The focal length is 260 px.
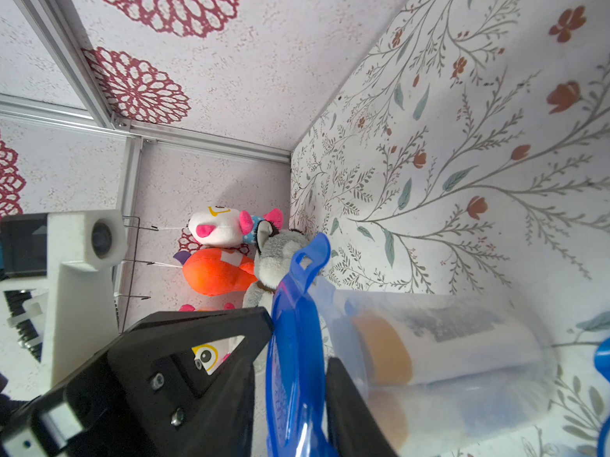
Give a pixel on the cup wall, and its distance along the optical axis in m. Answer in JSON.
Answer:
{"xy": [506, 376], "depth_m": 0.135}

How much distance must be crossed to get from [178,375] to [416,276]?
211mm

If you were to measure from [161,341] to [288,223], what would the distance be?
55.3 centimetres

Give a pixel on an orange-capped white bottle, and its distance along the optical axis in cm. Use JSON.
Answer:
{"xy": [441, 344], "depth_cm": 12.8}

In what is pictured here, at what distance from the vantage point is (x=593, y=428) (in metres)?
0.140

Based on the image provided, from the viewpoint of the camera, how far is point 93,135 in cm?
56.6

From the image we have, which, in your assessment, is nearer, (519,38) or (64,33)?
(519,38)

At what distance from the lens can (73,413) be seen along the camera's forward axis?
95 mm

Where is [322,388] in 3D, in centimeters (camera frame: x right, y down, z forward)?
(0.5, 4.7, 8.3)

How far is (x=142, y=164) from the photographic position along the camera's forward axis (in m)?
0.595

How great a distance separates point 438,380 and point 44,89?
749 millimetres

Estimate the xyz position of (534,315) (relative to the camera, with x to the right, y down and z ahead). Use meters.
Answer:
(0.137, 0.049, 0.166)

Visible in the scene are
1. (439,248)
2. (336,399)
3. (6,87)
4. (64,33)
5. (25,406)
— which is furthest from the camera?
(6,87)

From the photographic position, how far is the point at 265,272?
0.430m

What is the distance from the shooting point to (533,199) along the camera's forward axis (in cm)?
17.1

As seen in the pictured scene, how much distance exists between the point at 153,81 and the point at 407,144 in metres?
0.462

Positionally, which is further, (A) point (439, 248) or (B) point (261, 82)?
(B) point (261, 82)

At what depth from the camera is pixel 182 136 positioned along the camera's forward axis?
24.36 inches

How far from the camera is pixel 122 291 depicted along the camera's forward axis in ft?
1.749
